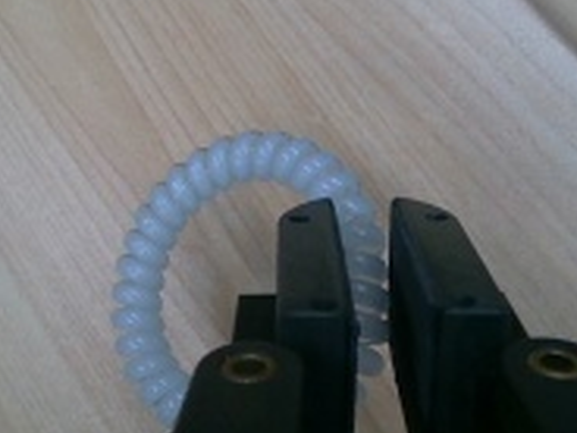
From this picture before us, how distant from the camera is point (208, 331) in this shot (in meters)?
0.15

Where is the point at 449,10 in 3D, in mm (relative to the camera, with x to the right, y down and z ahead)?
(36, -46, 150)

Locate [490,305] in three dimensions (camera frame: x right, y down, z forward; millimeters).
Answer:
(22, 10, 75)

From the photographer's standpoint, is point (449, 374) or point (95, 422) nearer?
point (449, 374)

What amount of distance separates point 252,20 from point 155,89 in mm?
27

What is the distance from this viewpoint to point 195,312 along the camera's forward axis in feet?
0.48

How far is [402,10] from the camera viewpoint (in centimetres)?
15.2

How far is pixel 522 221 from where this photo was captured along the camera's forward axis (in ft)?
0.46

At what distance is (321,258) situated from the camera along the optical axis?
3.47 inches

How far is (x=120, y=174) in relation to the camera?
15.6cm

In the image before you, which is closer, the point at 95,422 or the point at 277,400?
the point at 277,400

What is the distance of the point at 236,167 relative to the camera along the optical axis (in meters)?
0.13

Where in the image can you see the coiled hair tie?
(249, 268)

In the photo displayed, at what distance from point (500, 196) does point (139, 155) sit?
0.263 feet

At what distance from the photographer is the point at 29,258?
15.5 centimetres

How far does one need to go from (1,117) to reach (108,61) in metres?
0.03

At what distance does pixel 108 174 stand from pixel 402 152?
66 millimetres

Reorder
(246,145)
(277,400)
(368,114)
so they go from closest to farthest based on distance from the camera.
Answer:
(277,400) → (246,145) → (368,114)
